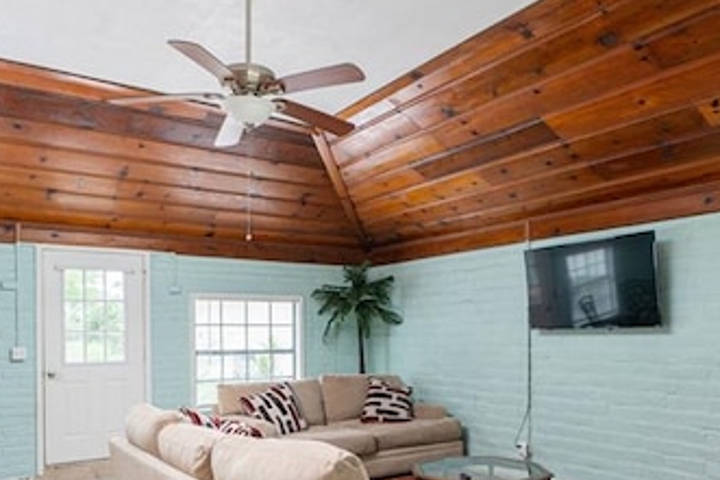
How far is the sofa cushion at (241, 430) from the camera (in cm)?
388.4
